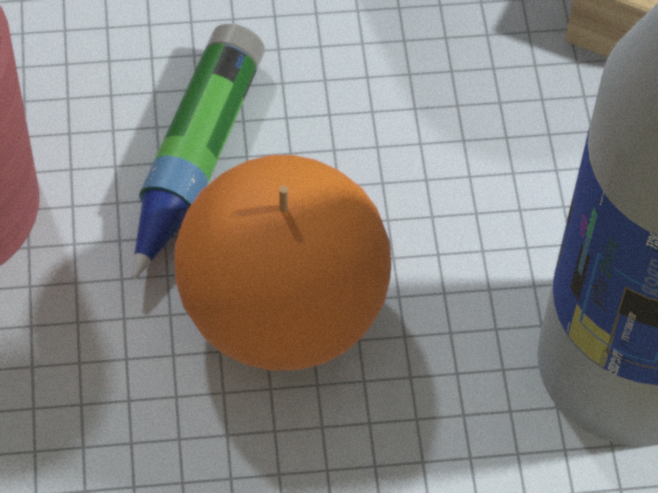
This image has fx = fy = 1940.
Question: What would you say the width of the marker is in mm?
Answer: 19 millimetres.

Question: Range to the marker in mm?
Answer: 625 millimetres.

